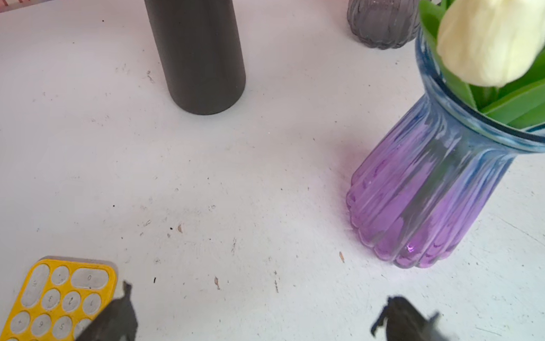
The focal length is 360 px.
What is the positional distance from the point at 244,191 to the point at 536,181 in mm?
310

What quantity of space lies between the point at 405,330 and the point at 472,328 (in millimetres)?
300

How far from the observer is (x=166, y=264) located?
0.354 metres

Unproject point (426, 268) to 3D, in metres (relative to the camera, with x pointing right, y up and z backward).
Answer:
(0.138, -0.079, -0.341)

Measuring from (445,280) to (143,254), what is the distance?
11.29 inches

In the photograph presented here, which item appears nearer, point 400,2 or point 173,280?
point 173,280

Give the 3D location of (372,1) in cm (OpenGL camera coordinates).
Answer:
(12.7, 20.2, -43.4)

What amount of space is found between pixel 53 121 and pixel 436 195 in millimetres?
424

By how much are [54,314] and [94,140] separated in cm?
17.4

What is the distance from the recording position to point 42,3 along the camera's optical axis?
51.4 centimetres

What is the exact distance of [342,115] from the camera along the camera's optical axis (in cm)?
42.7

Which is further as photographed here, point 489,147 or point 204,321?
point 204,321

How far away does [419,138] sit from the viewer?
0.778 feet

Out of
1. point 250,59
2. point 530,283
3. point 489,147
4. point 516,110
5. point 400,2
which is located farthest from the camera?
point 250,59

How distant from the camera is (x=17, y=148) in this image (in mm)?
406

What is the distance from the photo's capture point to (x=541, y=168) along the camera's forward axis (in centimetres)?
40.1

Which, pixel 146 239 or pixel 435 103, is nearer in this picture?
pixel 435 103

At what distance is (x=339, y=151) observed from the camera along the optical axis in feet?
1.336

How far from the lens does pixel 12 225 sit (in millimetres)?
368

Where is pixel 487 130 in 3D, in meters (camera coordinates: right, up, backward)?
(0.098, 0.019, -0.167)

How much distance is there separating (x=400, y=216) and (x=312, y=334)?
0.415 feet

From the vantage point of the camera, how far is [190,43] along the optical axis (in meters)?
0.329

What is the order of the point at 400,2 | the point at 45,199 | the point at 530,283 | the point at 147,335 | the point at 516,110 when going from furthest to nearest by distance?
the point at 400,2 > the point at 45,199 > the point at 530,283 > the point at 147,335 > the point at 516,110
